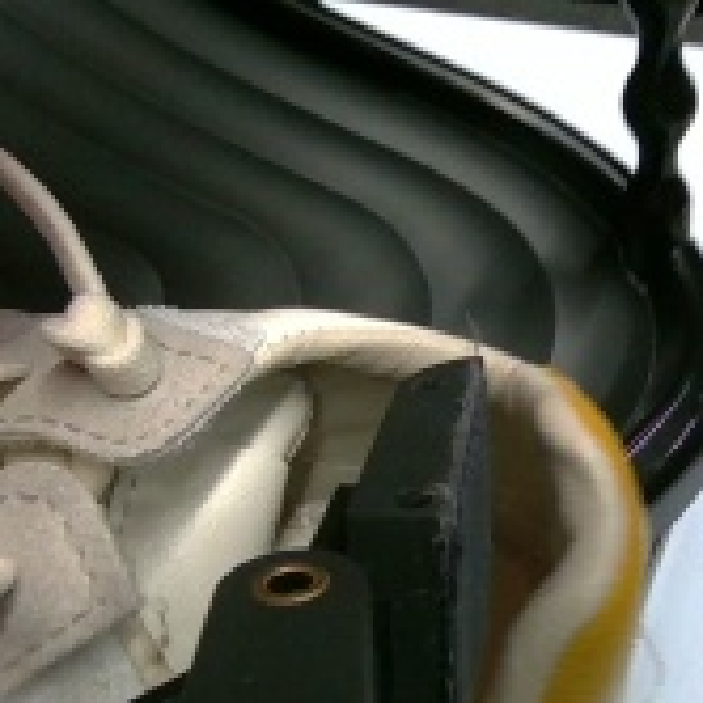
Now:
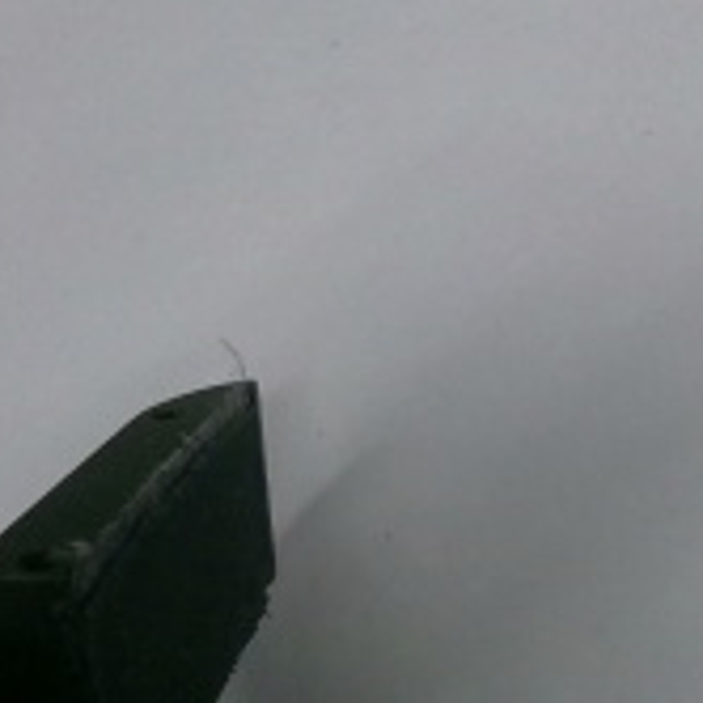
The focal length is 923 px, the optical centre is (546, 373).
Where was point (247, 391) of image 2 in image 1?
on the gripper
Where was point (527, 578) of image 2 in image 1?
out of view
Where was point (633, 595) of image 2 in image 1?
out of view
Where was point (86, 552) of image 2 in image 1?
on the gripper
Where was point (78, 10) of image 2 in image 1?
out of view
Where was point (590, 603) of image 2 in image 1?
out of view
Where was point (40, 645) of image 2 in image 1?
on the gripper
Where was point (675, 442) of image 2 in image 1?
out of view
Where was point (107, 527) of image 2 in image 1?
on the gripper
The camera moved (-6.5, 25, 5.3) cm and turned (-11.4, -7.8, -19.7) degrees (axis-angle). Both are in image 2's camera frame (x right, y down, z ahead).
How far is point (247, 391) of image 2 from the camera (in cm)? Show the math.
Match in image 1: it moves with the camera, so can't triangulate
Depth by eye ~ 9.2 cm
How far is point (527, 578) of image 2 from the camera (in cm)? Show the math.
Match in image 1: out of view, so can't triangulate
Depth by eye ~ 10.8 cm
